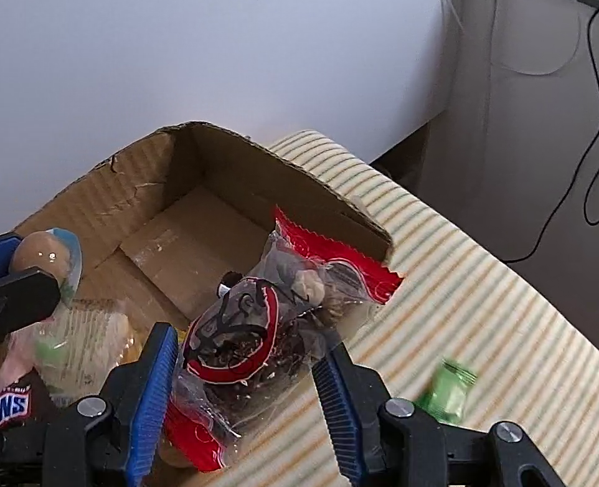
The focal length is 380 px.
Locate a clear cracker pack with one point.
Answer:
[87,342]

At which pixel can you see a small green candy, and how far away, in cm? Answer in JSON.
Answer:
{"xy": [448, 387], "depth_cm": 18.2}

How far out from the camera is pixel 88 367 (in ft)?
0.500

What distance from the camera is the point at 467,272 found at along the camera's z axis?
0.739ft

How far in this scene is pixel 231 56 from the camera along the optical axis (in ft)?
0.815

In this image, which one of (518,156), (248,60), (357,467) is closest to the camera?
(357,467)

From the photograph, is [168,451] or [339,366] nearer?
[339,366]

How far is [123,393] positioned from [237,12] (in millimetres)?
246

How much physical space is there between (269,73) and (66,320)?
0.758 ft

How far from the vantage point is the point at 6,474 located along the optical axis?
5.0cm

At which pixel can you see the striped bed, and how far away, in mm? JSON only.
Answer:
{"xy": [518, 342], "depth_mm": 194}

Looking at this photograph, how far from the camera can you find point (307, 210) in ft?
0.678

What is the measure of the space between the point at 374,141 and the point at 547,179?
0.262 metres

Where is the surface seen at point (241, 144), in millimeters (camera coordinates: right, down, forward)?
(-33, -57, 215)

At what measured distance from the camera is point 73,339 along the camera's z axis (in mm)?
161

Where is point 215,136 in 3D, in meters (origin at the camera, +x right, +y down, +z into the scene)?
(-0.051, -0.066, 0.225)

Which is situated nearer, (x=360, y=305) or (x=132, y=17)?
(x=360, y=305)

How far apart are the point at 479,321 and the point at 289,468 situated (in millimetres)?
133

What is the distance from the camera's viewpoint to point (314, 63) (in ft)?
1.010

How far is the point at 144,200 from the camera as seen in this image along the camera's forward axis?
242 millimetres
